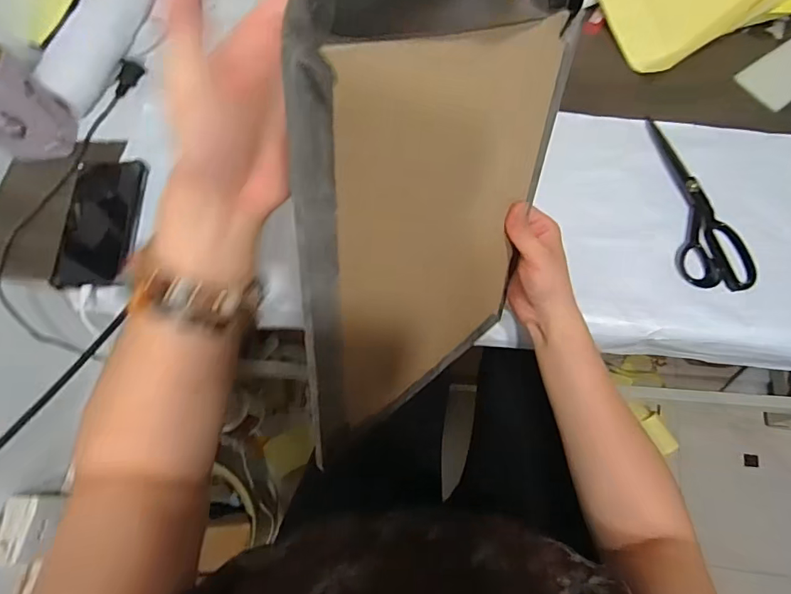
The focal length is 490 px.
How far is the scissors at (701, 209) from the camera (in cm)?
58.6
